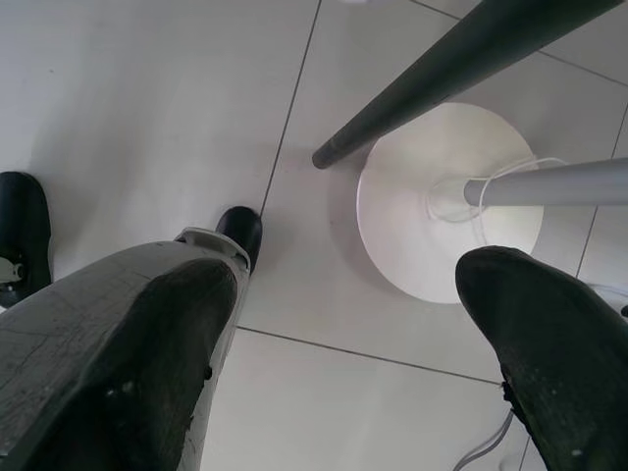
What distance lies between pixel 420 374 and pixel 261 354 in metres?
0.275

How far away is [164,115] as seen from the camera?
1.892 feet

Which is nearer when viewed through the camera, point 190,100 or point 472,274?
point 472,274

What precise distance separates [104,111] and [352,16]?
1.283ft

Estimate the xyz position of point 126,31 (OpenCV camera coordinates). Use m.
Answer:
(-0.272, -0.287, 0.568)

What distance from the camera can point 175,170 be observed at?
0.581m

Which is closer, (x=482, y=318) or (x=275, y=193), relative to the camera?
(x=482, y=318)

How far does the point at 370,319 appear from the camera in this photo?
0.652m

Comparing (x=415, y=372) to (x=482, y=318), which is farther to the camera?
(x=415, y=372)

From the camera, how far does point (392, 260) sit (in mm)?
589

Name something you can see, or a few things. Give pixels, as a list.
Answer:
- dark table leg [443, 78]

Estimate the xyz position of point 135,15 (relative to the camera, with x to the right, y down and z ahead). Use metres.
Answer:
(-0.259, -0.312, 0.570)

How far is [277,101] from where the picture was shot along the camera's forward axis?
1.969 ft

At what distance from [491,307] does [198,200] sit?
545 millimetres

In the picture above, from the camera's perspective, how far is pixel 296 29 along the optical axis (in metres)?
0.600

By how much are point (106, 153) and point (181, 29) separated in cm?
21.1

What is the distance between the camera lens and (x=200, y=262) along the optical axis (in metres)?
0.091

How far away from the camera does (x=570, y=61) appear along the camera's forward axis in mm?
651
